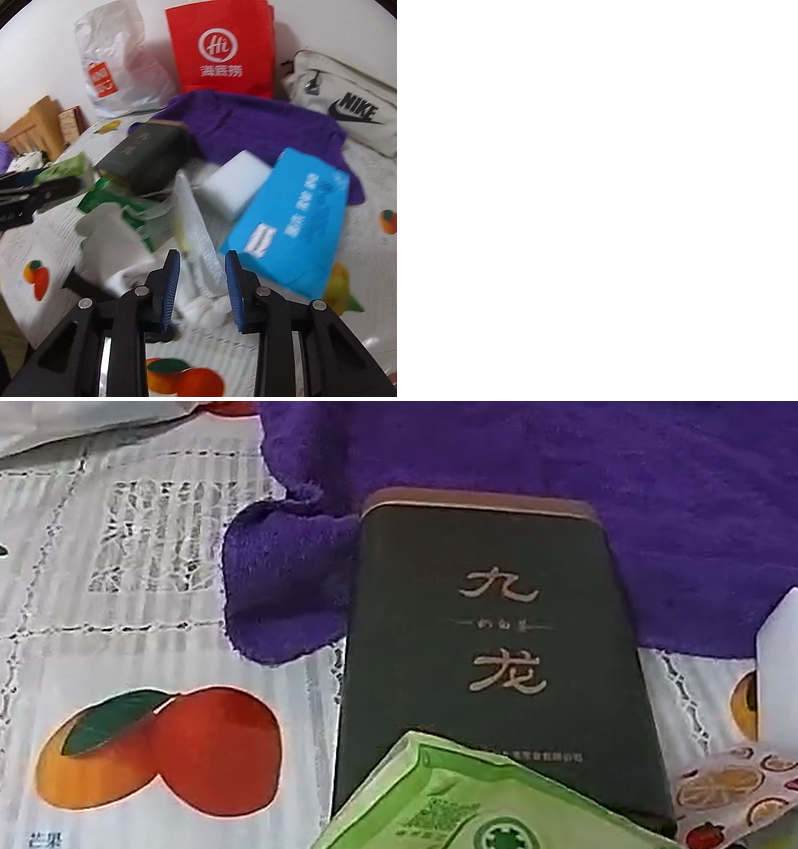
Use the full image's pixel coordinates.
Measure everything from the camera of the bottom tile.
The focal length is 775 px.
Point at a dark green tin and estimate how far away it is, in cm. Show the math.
Position in the image: (500, 645)
Endpoints: (343, 648), (641, 668)
Apparent size = √((641 - 343)² + (668 - 648)²) = 299 px
True size ≈ 7.8 cm
Depth = focal length × true size / apparent size = 775 × 7.8 / 299 = 20.2 cm
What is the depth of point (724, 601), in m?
0.272
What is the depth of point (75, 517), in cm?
31.8
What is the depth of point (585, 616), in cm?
20.6
